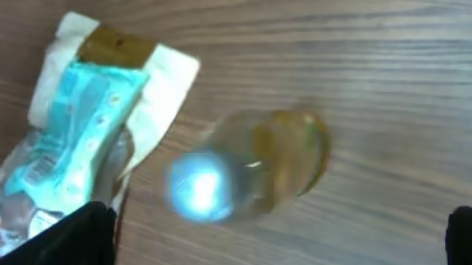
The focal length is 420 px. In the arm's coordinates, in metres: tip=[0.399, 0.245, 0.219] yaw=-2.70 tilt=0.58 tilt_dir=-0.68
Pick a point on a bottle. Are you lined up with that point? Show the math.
Bottle: pixel (250, 167)
Where the gripper would land: (374, 146)
Offset right in the picture ~ -0.044 m
Offset up in the picture ~ 0.001 m
Picture right, in the arm's axes = (cos(yaw), sin(yaw)) = (cos(-2.70), sin(-2.70)) = (-0.904, -0.427)
Picture up, in the arm's axes = (-sin(yaw), cos(yaw)) = (0.427, -0.904)
Move = offset right * picture right + offset up * picture up = -0.044 * (-0.904, -0.427) + 0.001 * (0.427, -0.904) = (0.040, 0.018) m
New position = tip + move = (0.399, 0.245) + (0.040, 0.018) = (0.439, 0.263) m
Length of the move = sqrt(0.040**2 + 0.018**2) = 0.044 m
Lined up (within 0.02 m)? 0.044 >= 0.02, so no
